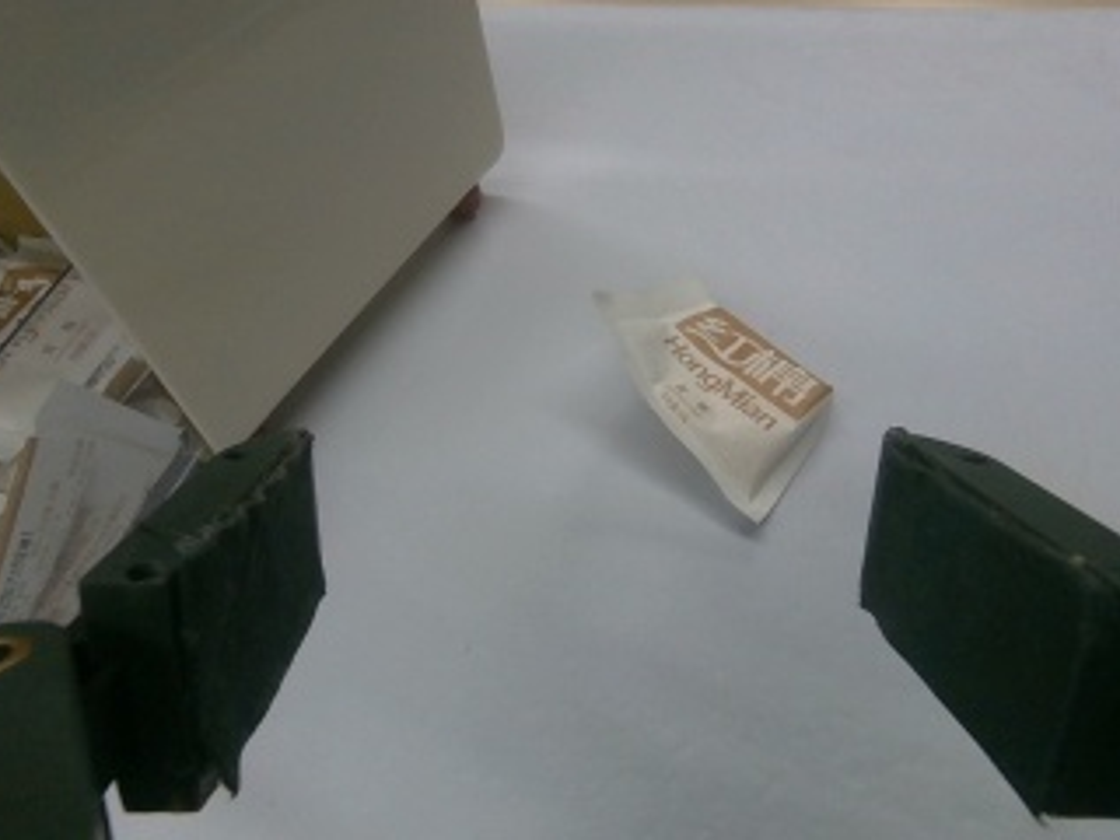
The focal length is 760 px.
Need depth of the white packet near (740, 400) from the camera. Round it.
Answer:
Approximately 8 in
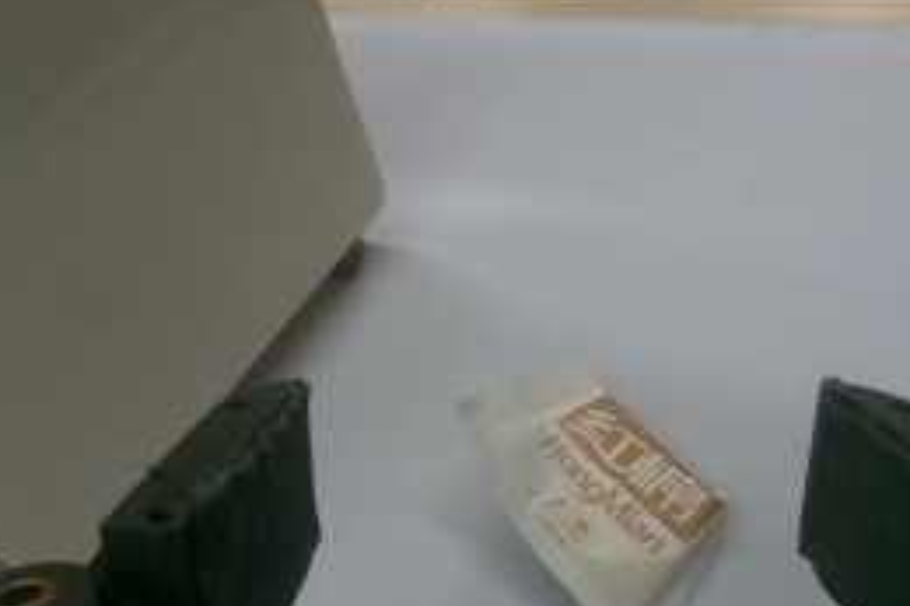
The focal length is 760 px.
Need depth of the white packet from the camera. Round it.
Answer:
Approximately 7 in
